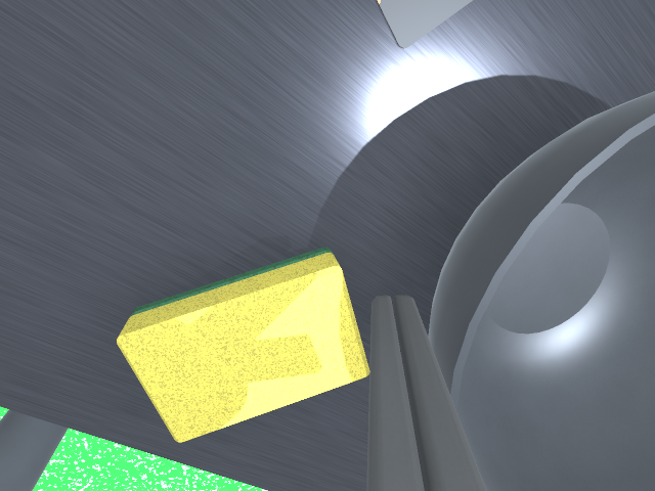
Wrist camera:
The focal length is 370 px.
- Can you confirm the point at (262, 12) lies to the right of the end effector? (yes/no)
- no
- how much distance between gripper fingers and the sponge
(Unit: metres)
- approximately 0.069 m
- how far till the fingertips are even with the bowl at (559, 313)
(Unit: metres)
- approximately 0.048 m
